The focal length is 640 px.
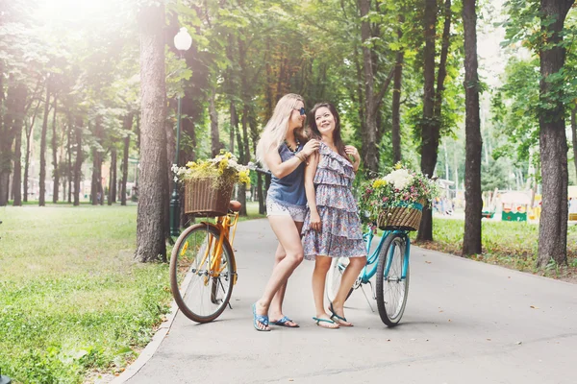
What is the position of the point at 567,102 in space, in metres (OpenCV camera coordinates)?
(4.78, -1.54, 11.03)

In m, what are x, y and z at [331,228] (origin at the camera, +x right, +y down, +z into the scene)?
(0.37, 0.32, 5.64)

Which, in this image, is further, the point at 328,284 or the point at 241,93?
the point at 241,93

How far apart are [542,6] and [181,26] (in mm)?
7934

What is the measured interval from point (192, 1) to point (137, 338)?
32.7 feet

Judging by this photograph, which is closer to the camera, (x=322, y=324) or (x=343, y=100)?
(x=322, y=324)

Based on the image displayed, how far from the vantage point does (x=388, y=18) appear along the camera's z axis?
690 inches

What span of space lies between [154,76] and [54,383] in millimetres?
7664

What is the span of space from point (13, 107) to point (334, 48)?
61.8 ft

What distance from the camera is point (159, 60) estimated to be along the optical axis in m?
10.9

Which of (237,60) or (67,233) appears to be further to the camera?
(237,60)

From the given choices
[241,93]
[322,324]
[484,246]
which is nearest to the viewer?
[322,324]

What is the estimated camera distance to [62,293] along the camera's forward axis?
7.64 metres

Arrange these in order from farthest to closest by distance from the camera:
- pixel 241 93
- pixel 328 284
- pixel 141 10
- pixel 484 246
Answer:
pixel 241 93
pixel 484 246
pixel 141 10
pixel 328 284

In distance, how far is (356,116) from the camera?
29.9 m

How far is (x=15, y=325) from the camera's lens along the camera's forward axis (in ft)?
18.3

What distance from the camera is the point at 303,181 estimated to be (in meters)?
5.77

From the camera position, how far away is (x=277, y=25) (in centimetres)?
2673

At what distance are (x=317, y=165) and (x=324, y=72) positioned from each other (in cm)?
2481

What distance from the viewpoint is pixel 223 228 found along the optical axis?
20.6 ft

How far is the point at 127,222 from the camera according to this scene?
2345 cm

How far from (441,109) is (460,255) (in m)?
4.90

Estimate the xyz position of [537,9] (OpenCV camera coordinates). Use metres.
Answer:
(4.64, -3.42, 12.03)
